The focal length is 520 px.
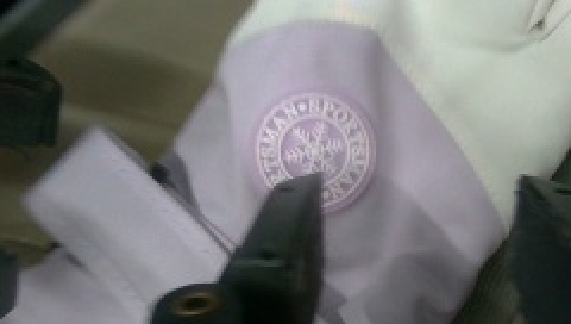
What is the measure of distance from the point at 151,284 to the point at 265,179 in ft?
0.12

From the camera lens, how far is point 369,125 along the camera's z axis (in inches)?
5.05

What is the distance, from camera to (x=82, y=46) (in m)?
0.20

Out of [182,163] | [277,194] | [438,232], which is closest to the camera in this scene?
[277,194]

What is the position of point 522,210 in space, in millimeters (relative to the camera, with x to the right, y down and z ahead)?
(43, 9, 88)

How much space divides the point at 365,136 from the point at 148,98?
12.1cm

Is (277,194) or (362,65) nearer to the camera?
(277,194)

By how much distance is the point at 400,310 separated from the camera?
11.6 cm

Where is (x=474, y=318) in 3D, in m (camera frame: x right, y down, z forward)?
(0.046, 0.038, 0.118)

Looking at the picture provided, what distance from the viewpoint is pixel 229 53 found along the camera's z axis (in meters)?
0.15

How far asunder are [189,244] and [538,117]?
0.291 ft

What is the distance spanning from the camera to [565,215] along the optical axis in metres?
0.08

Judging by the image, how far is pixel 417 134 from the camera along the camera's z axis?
12.7 cm

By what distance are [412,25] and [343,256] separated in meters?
0.06

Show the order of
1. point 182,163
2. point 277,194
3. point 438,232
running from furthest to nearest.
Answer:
point 182,163 > point 438,232 > point 277,194

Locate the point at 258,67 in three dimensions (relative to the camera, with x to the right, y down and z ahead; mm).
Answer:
(-6, -24, 137)

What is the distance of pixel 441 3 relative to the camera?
12.9cm

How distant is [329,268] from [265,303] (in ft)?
0.18

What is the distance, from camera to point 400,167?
0.13 m

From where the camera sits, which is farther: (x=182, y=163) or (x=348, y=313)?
(x=182, y=163)

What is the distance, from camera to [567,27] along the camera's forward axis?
0.390 ft

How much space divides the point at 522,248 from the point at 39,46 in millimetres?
168

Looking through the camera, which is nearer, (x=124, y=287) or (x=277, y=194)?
(x=277, y=194)
